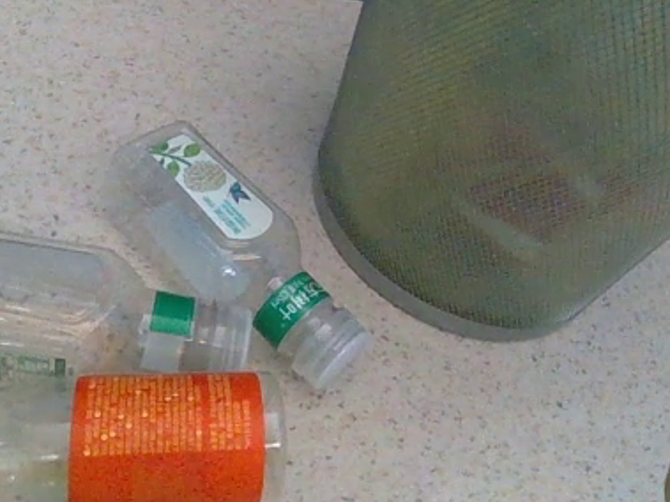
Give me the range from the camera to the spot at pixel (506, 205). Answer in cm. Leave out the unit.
33.6

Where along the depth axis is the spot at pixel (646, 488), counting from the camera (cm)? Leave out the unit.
39.7

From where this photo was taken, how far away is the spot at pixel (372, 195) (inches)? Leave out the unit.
15.2

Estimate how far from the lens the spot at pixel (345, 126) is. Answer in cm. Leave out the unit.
40.7

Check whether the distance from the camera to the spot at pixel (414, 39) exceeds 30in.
no

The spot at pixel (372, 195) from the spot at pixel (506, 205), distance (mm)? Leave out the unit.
81

